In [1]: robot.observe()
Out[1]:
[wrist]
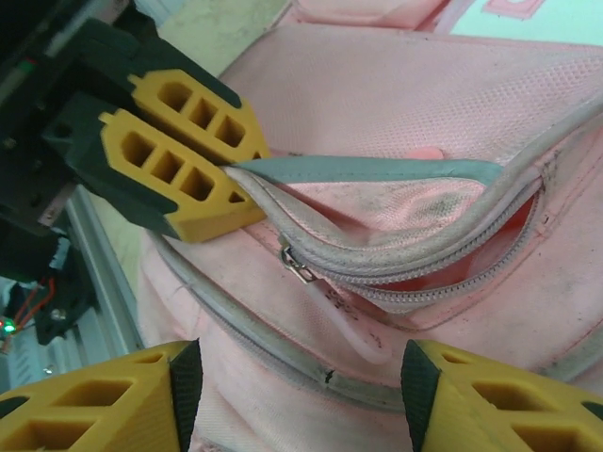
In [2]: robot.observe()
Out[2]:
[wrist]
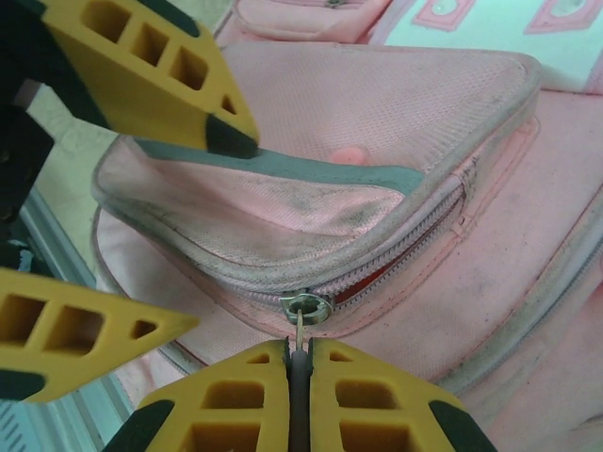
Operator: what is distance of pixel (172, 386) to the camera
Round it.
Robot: 7cm
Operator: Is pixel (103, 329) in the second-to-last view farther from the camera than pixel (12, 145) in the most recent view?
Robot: yes
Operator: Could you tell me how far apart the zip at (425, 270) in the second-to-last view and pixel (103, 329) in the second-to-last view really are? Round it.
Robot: 33cm
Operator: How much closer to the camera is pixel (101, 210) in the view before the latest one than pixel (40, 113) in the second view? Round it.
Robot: 9cm
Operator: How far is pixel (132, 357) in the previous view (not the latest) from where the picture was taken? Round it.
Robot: 8cm
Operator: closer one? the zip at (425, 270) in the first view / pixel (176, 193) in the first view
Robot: the zip at (425, 270) in the first view
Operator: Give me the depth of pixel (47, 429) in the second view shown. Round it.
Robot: 31cm
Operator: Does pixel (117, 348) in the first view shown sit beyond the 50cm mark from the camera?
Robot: no
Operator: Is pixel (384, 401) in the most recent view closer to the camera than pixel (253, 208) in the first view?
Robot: yes
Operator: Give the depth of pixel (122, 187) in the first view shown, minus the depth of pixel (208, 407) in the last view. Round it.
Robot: 5cm
